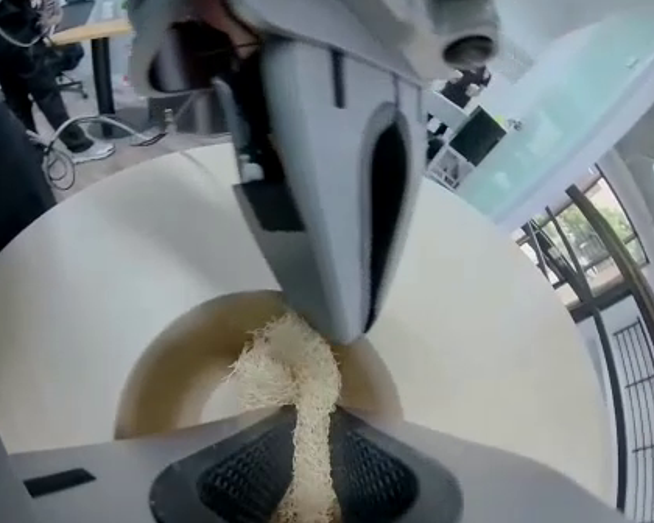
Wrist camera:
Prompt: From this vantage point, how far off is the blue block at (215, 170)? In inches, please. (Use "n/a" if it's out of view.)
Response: n/a

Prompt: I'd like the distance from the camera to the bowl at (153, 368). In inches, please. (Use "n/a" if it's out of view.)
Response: About 4.0 in

